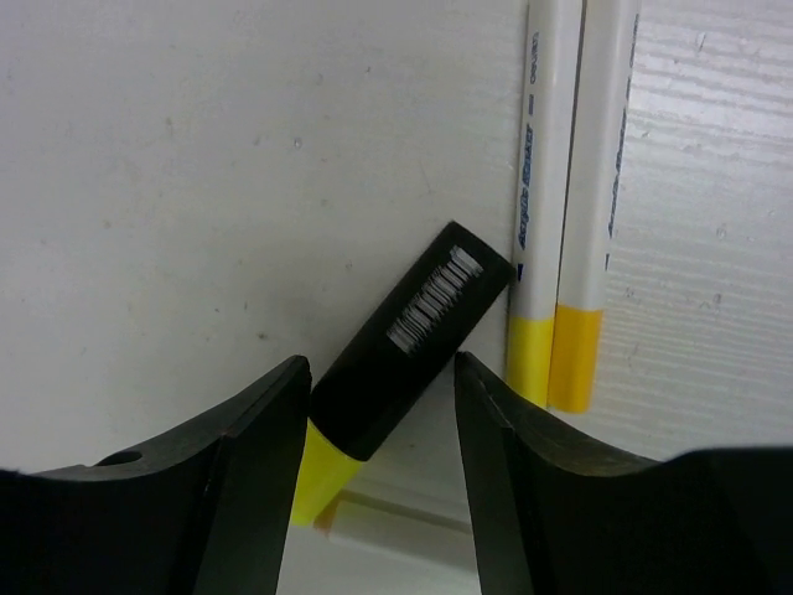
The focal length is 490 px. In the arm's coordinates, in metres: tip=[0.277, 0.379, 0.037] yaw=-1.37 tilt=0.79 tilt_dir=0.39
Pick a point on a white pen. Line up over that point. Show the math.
White pen: pixel (610, 19)
Going straight down, the gripper lands at: (381, 364)
Offset right in the picture: about 0.064 m
Offset up in the picture: about 0.094 m
Picture right, in the arm's axes = (cos(yaw), sin(yaw)) = (cos(-1.37), sin(-1.37)) = (0.199, -0.980)
Picture up, in the arm's axes = (-sin(yaw), cos(yaw)) = (0.980, 0.199)
Move = offset right * picture right + offset up * picture up = 0.064 * (0.199, -0.980) + 0.094 * (0.980, 0.199) = (0.105, -0.044) m
Goal = tip + move = (0.277, 0.379) + (0.105, -0.044) = (0.382, 0.335) m
Length of the move = sqrt(0.105^2 + (-0.044)^2) = 0.114 m
Lined up already (within 0.02 m)? 0.114 >= 0.02, so no
